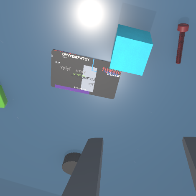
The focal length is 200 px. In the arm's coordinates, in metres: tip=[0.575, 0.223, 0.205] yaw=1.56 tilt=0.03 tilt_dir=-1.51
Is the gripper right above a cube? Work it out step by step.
Cube: pixel (130, 50)
Going straight down, the gripper lands at: (136, 56)
Gap right in the image ≈ -0.006 m
Gap up in the image ≈ 0.006 m
Image right, in the arm's axes = (cos(yaw), sin(yaw)) = (cos(1.56), sin(1.56)) = (0.011, 1.000)
Image up, in the arm's axes = (-sin(yaw), cos(yaw)) = (-1.000, 0.011)
Move = gap right · image right + gap up · image up = -0.006 · (0.011, 1.000) + 0.006 · (-1.000, 0.011) = (-0.006, -0.006) m
Goal = tip + move = (0.575, 0.223) + (-0.006, -0.006) = (0.569, 0.217) m
Distance to move = √((-0.006)² + (-0.006)²) = 0.008 m
Lined up (within 0.02 m)? 0.008 < 0.02, so yes
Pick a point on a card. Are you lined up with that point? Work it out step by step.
Card: pixel (83, 74)
Going straight down, the gripper lands at: (136, 56)
Gap right in the image ≈ -0.065 m
Gap up in the image ≈ -0.041 m
Image right, in the arm's axes = (cos(yaw), sin(yaw)) = (cos(1.56), sin(1.56)) = (0.011, 1.000)
Image up, in the arm's axes = (-sin(yaw), cos(yaw)) = (-1.000, 0.011)
Move = gap right · image right + gap up · image up = -0.065 · (0.011, 1.000) + (-0.041) · (-1.000, 0.011) = (0.040, -0.065) m
Goal = tip + move = (0.575, 0.223) + (0.040, -0.065) = (0.615, 0.158) m
Distance to move = √(0.040² + (-0.065)²) = 0.076 m
Lined up (within 0.02 m)? 0.076 ≥ 0.02, so no
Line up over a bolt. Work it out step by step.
Bolt: pixel (181, 39)
Going straight down, the gripper lands at: (136, 56)
Gap right in the image ≈ 0.049 m
Gap up in the image ≈ 0.008 m
Image right, in the arm's axes = (cos(yaw), sin(yaw)) = (cos(1.56), sin(1.56)) = (0.011, 1.000)
Image up, in the arm's axes = (-sin(yaw), cos(yaw)) = (-1.000, 0.011)
Move = gap right · image right + gap up · image up = 0.049 · (0.011, 1.000) + 0.008 · (-1.000, 0.011) = (-0.007, 0.049) m
Goal = tip + move = (0.575, 0.223) + (-0.007, 0.049) = (0.568, 0.272) m
Distance to move = √((-0.007)² + 0.049²) = 0.049 m
Already lined up (within 0.02 m)? 0.049 ≥ 0.02, so no
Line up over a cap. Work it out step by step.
Cap: pixel (70, 162)
Going straight down, the gripper lands at: (136, 56)
Gap right in the image ≈ -0.106 m
Gap up in the image ≈ -0.200 m
Image right, in the arm's axes = (cos(yaw), sin(yaw)) = (cos(1.56), sin(1.56)) = (0.011, 1.000)
Image up, in the arm's axes = (-sin(yaw), cos(yaw)) = (-1.000, 0.011)
Move = gap right · image right + gap up · image up = -0.106 · (0.011, 1.000) + (-0.200) · (-1.000, 0.011) = (0.199, -0.108) m
Goal = tip + move = (0.575, 0.223) + (0.199, -0.108) = (0.774, 0.115) m
Distance to move = √(0.199² + (-0.108)²) = 0.226 m
Already lined up (within 0.02 m)? 0.226 ≥ 0.02, so no
